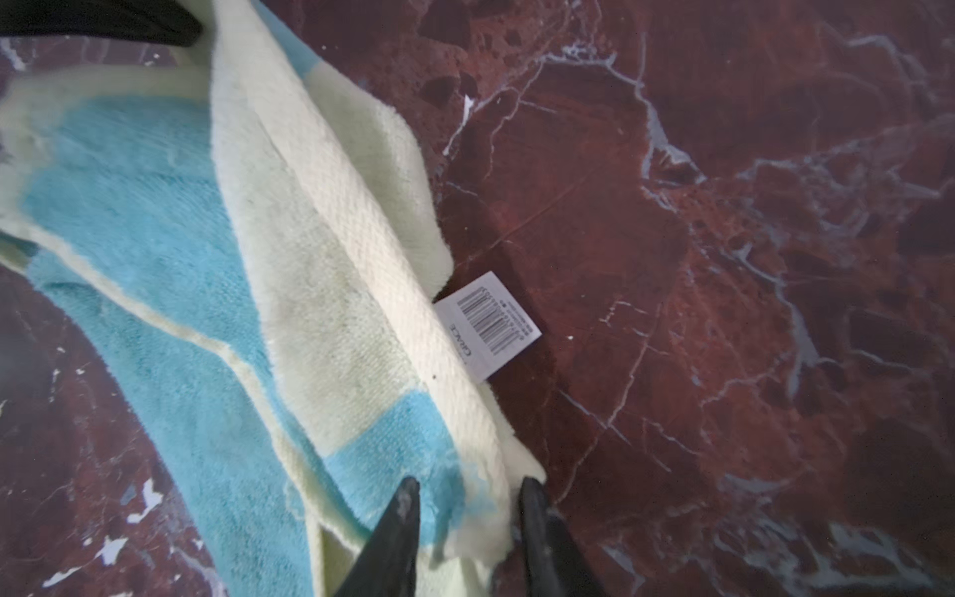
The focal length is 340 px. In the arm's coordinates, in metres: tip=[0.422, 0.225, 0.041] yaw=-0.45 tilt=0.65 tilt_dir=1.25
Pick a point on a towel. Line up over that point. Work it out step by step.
Towel: pixel (217, 212)
Going straight down, the gripper lands at: (461, 493)
Error right in the image ~ -0.071 m
Error up in the image ~ 0.076 m
Image right, in the arm's axes = (cos(yaw), sin(yaw)) = (cos(-0.45), sin(-0.45)) = (0.900, -0.435)
Image up, in the arm's axes = (-sin(yaw), cos(yaw)) = (0.435, 0.900)
Move = error right * image right + error up * image up = -0.071 * (0.900, -0.435) + 0.076 * (0.435, 0.900) = (-0.031, 0.099) m
Target = tip + move = (0.422, 0.225) + (-0.031, 0.099) = (0.391, 0.324) m
Length of the move = sqrt((-0.031)**2 + 0.099**2) = 0.104 m
Already lined up (within 0.02 m)? 0.104 >= 0.02, so no
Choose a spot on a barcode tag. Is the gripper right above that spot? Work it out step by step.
Barcode tag: pixel (492, 330)
Going straight down, the gripper lands at: (461, 493)
Error right in the image ~ 0.010 m
Error up in the image ~ 0.045 m
Image right, in the arm's axes = (cos(yaw), sin(yaw)) = (cos(-0.45), sin(-0.45)) = (0.900, -0.435)
Image up, in the arm's axes = (-sin(yaw), cos(yaw)) = (0.435, 0.900)
Move = error right * image right + error up * image up = 0.010 * (0.900, -0.435) + 0.045 * (0.435, 0.900) = (0.029, 0.036) m
Target = tip + move = (0.422, 0.225) + (0.029, 0.036) = (0.451, 0.261) m
Length of the move = sqrt(0.029**2 + 0.036**2) = 0.046 m
Lined up (within 0.02 m)? 0.046 >= 0.02, so no
